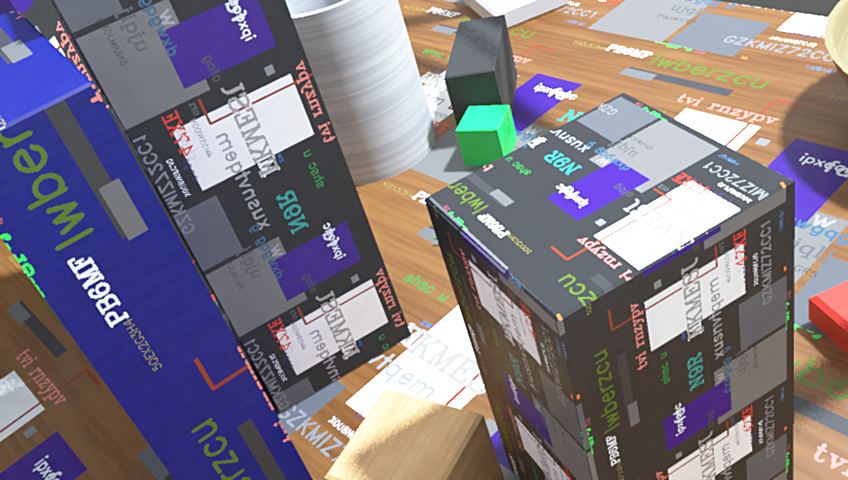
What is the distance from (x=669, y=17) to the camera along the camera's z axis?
555 millimetres

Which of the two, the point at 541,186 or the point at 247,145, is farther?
the point at 247,145

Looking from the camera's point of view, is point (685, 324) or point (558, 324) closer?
point (558, 324)

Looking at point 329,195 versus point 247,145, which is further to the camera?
point 329,195

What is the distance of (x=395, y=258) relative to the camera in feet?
1.43

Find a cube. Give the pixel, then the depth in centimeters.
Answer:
(486, 134), 46.3 centimeters

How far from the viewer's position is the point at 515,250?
8.52 inches

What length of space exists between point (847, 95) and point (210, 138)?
1.068 ft

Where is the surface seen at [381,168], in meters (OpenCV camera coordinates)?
(-0.024, -0.040, 0.489)

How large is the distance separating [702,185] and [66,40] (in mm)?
268

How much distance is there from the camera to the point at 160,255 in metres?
0.25

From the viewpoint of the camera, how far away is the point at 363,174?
0.49 m

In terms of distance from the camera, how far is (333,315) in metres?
0.36

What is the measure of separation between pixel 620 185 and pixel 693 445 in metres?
0.08

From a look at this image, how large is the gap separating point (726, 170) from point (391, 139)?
0.28 m

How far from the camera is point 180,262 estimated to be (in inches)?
10.20

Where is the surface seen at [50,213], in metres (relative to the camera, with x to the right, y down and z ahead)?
(-0.100, -0.007, 0.231)

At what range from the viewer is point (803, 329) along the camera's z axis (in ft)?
1.10
